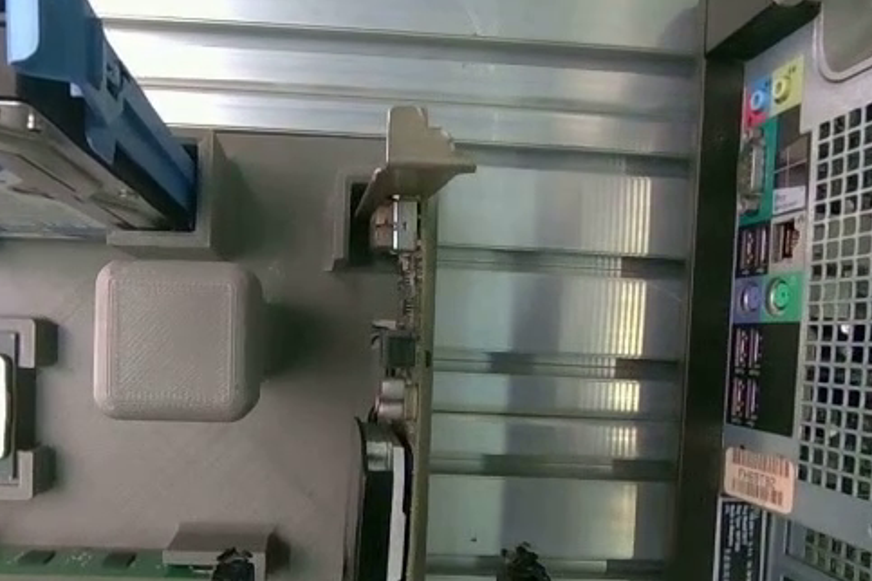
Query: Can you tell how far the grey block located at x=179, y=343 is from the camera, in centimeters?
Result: 12.6
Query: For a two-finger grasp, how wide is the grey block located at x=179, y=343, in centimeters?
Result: 3.0
